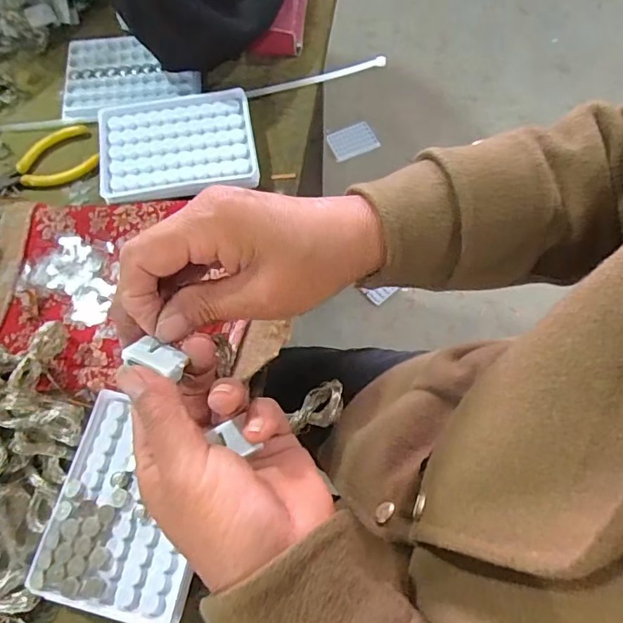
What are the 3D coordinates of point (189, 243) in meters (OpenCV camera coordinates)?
(-0.054, -0.030, 0.220)

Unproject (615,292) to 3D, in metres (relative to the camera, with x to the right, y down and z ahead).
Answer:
(0.118, -0.007, 0.192)

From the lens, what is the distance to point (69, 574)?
301 millimetres

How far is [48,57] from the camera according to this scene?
48.6 cm

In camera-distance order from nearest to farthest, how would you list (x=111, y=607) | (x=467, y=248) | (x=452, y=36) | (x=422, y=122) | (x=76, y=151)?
(x=467, y=248) < (x=111, y=607) < (x=76, y=151) < (x=422, y=122) < (x=452, y=36)

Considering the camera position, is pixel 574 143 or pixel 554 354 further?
pixel 574 143

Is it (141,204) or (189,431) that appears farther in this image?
(141,204)

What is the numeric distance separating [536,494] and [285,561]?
0.347 ft

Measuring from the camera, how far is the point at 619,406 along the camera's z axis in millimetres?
186

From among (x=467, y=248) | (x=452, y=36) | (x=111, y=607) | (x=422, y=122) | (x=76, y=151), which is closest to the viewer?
(x=467, y=248)

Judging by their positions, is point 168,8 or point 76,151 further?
point 76,151

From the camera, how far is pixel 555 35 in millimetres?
1400

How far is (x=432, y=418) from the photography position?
0.38 m

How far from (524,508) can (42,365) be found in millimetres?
307

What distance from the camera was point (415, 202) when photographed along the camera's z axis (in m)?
0.25

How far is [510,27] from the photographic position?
1.35 meters

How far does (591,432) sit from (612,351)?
0.03 meters

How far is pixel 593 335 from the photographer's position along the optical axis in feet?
0.64

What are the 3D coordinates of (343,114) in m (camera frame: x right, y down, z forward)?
(0.083, -0.507, 1.279)

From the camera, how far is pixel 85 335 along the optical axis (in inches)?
14.50

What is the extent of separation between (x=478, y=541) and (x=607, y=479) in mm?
61

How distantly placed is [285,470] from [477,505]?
89 millimetres

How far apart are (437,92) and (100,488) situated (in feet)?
4.31
